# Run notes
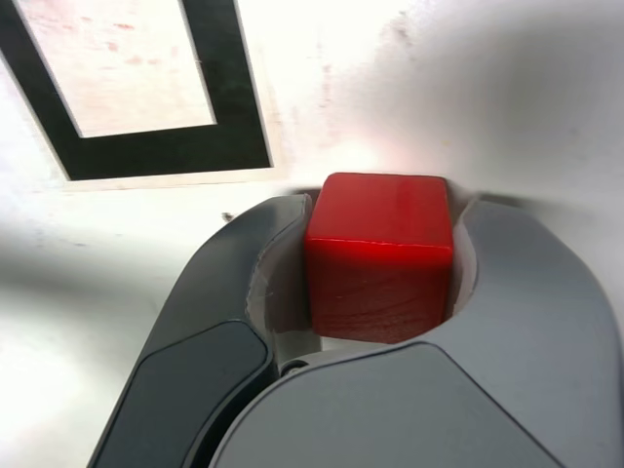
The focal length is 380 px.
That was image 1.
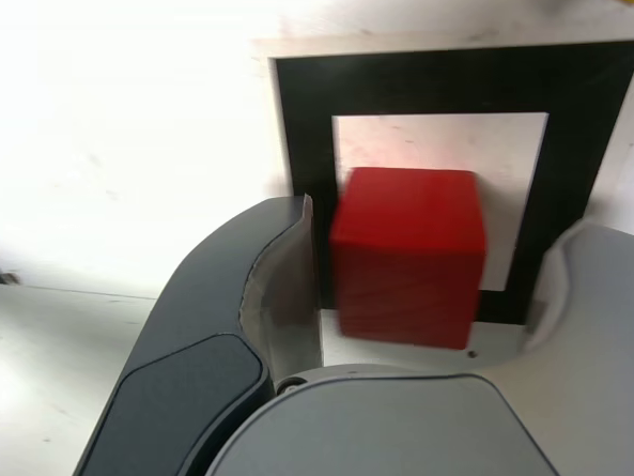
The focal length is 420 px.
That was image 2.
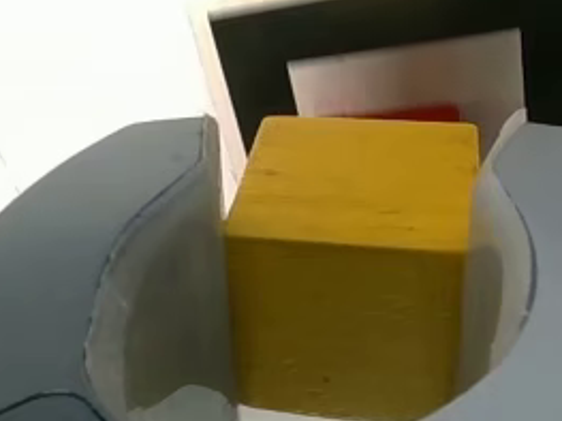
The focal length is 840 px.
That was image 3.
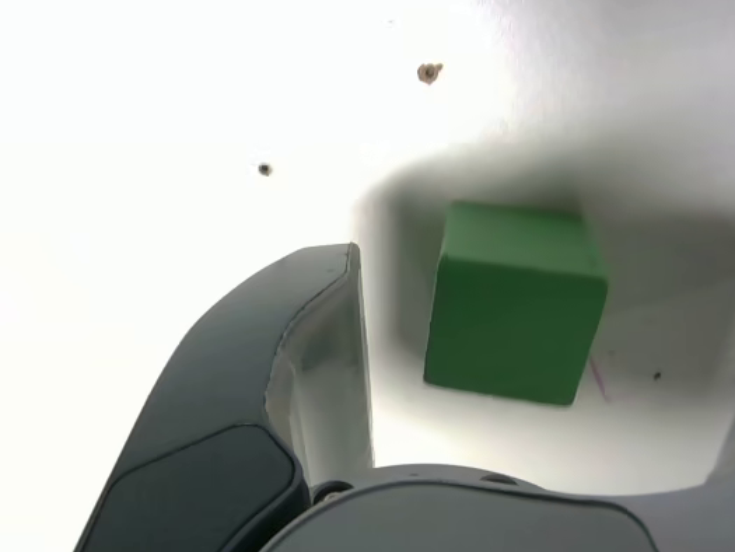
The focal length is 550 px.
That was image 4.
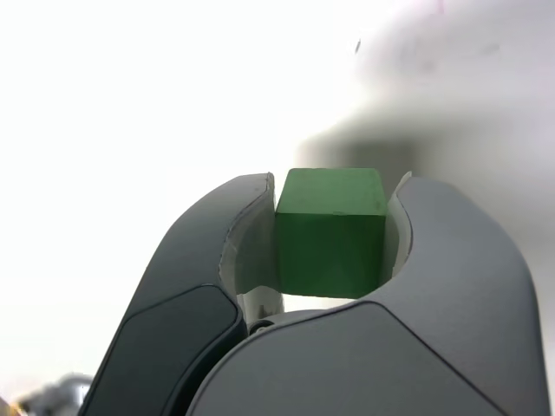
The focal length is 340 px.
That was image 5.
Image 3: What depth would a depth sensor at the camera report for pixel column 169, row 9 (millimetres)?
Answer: Around 223 mm
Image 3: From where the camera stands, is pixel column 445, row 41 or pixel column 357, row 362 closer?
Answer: Pixel column 357, row 362
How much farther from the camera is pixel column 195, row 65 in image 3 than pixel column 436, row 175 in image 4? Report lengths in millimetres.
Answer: 72 mm
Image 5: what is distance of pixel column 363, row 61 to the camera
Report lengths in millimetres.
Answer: Around 192 mm
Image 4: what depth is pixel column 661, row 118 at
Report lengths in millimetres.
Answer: Around 143 mm
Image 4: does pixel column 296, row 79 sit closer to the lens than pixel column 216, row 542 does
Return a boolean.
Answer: False
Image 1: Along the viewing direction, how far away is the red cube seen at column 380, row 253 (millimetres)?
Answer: Around 105 mm
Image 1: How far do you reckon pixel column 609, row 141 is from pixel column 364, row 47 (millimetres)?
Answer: Around 79 mm
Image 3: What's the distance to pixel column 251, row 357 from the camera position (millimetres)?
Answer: Around 125 mm
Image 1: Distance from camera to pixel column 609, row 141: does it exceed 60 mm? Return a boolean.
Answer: True
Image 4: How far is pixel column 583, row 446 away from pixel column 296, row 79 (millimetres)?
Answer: Around 157 mm
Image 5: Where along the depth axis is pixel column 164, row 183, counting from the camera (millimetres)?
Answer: Around 258 mm
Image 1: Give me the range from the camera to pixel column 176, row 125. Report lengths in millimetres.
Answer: Around 143 mm
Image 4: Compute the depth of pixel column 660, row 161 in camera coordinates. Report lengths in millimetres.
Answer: Around 148 mm
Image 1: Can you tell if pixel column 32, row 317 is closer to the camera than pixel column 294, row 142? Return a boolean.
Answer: False
